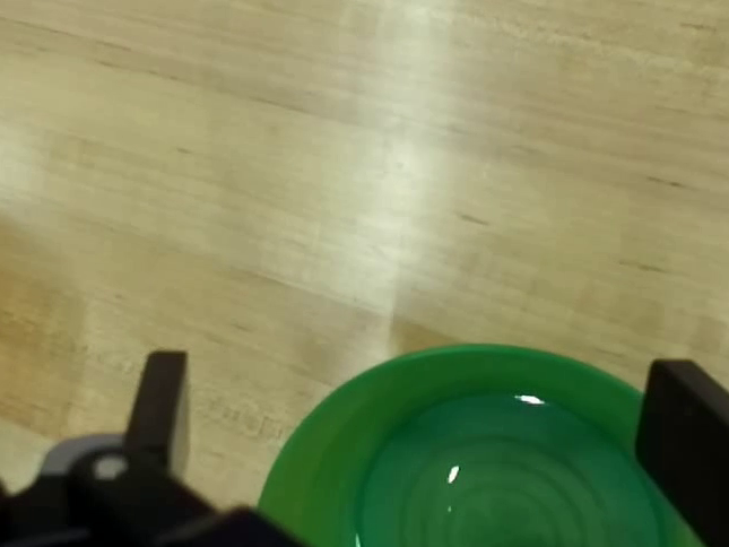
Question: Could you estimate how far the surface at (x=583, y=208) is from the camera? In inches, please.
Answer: 9.4 inches

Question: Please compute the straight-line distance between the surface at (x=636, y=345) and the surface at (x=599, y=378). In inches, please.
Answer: 1.9 inches

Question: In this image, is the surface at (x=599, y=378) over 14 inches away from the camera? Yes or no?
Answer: No

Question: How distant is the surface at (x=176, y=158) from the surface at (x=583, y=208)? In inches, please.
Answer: 5.0 inches

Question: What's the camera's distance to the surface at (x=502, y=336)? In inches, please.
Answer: 9.6 inches

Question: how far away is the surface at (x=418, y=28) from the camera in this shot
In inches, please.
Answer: 9.8 inches

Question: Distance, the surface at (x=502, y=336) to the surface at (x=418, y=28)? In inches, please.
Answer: 3.7 inches

